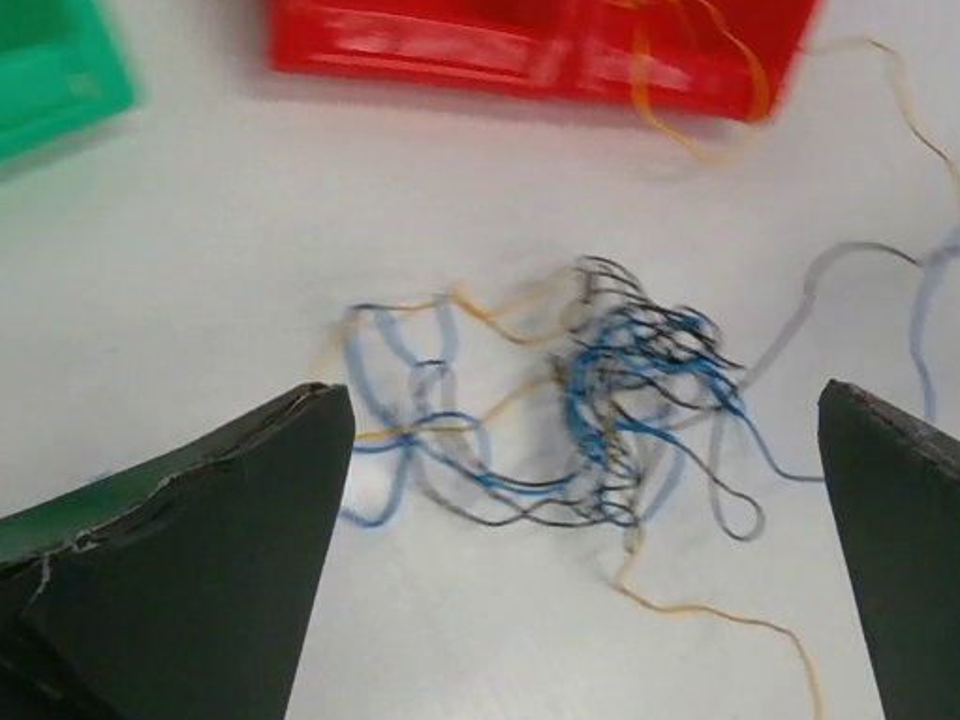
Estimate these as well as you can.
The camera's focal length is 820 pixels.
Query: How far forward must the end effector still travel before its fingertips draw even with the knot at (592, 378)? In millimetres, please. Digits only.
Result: 121
